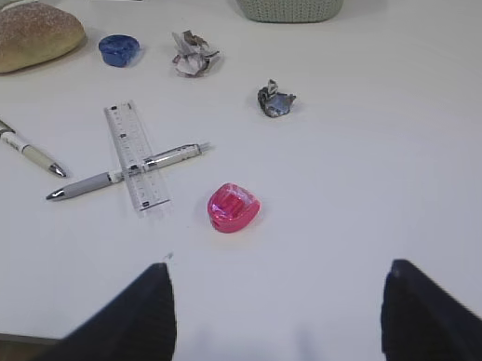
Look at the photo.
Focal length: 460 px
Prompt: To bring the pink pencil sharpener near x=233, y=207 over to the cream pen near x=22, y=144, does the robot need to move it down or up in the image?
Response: Up.

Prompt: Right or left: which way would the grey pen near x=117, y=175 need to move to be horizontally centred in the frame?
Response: Right.

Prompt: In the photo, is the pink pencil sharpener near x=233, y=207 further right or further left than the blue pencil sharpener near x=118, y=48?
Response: Right.

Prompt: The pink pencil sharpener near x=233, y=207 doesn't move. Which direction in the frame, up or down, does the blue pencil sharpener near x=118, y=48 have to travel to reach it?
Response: Down.

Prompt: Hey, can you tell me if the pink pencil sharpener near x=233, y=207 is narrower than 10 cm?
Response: Yes.

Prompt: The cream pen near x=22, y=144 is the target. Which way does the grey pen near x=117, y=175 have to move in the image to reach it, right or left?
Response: Left.

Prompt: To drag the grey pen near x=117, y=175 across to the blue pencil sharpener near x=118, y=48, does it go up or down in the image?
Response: Up.

